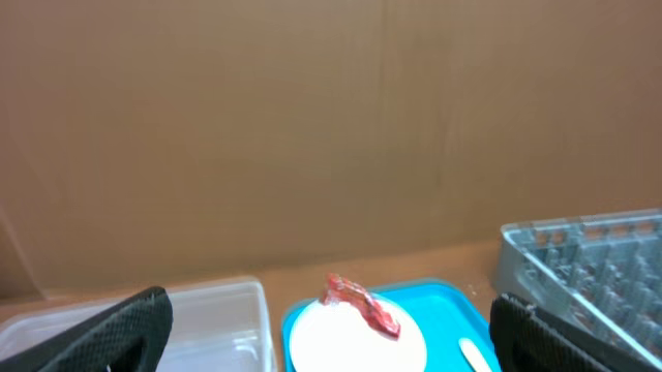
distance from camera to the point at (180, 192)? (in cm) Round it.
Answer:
59 cm
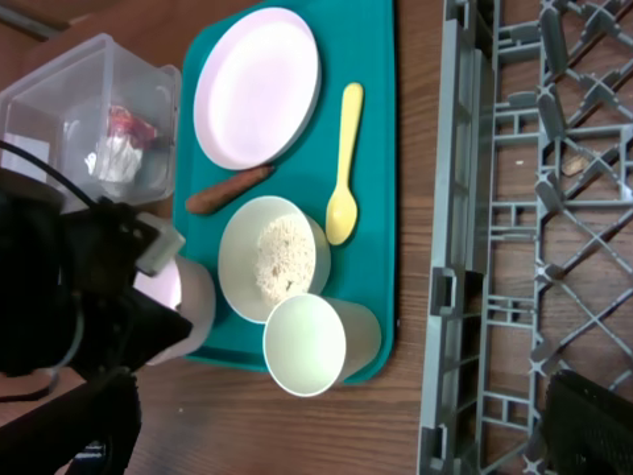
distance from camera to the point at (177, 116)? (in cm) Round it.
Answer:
58 cm
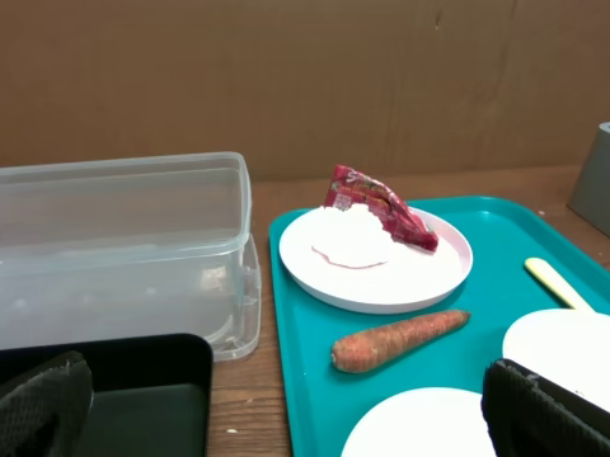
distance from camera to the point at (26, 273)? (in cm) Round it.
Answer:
25 cm
